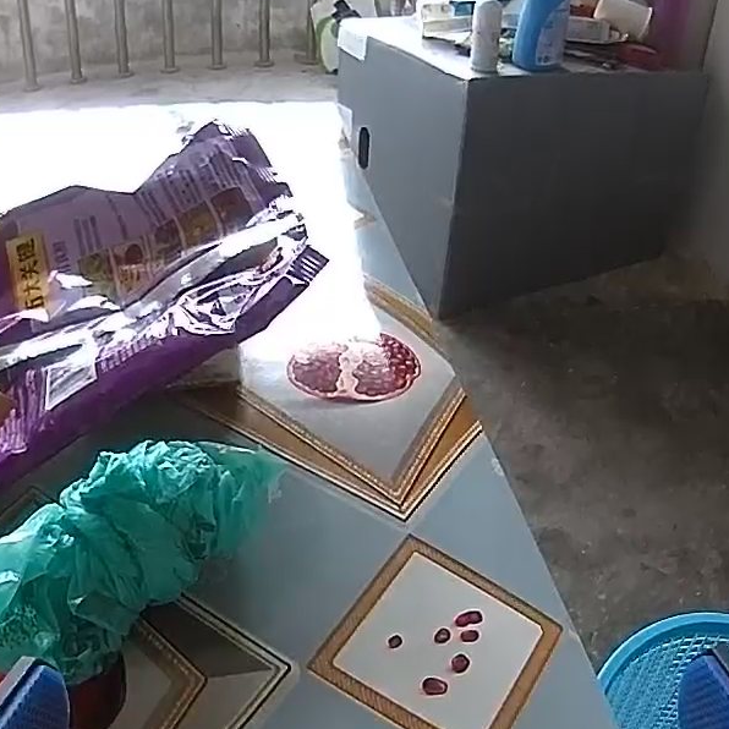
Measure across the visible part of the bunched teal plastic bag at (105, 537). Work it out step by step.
True span: about 5.0 cm
Opposite edges: (61, 489), (165, 603)
Span in pixels = sqrt((165 - 61)^2 + (603 - 489)^2) = 154 px
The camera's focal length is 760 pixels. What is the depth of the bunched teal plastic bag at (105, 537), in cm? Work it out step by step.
Distance from the camera = focal length * true span / span in pixels = 760 * 5.0 / 154 = 24.7 cm
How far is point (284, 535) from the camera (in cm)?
28.0
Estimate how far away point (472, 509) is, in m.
0.297
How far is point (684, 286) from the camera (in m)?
1.323
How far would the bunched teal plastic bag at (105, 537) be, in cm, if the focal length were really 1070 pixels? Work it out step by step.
Distance from the camera = focal length * true span / span in pixels = 1070 * 5.0 / 154 = 34.7 cm
